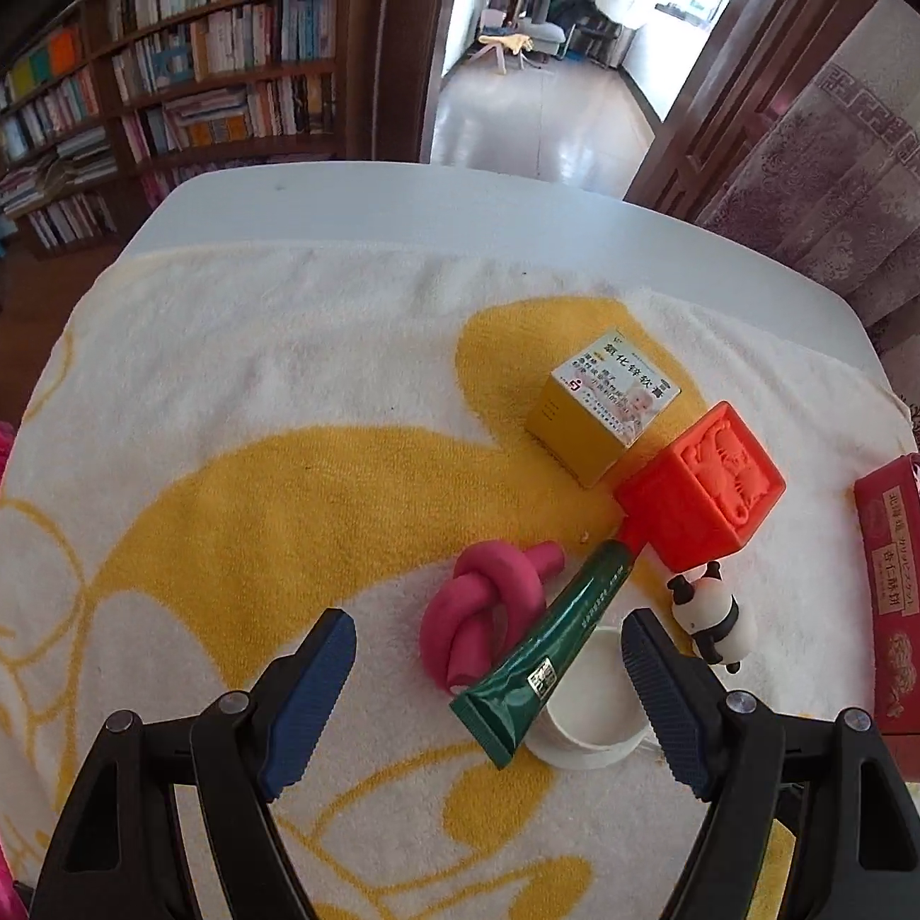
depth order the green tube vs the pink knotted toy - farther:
pink knotted toy
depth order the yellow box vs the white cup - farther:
yellow box
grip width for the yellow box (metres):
0.045
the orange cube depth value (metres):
0.160
